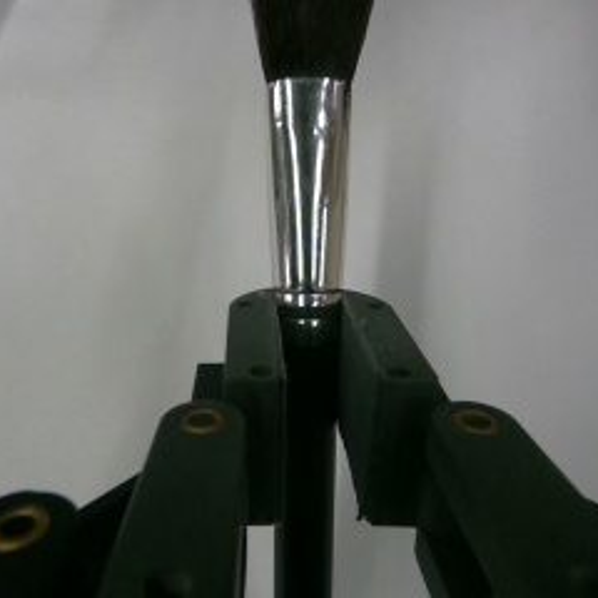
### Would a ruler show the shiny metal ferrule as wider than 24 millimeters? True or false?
false

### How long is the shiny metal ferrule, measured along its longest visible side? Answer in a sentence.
Measured end to end, the shiny metal ferrule is approximately 35 millimeters.

